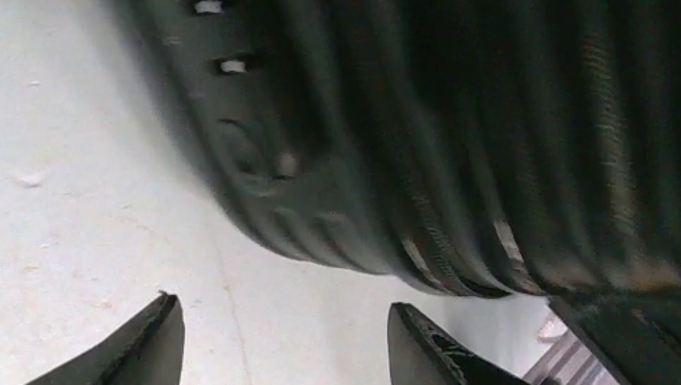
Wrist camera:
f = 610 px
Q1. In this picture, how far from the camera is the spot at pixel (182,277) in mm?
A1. 242

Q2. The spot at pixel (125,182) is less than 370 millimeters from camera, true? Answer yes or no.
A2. Yes.

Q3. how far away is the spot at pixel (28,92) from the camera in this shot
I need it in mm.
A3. 197

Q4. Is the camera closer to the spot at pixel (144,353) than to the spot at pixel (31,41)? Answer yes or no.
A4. Yes.

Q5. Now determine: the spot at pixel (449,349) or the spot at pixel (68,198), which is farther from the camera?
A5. spot at pixel (68,198)

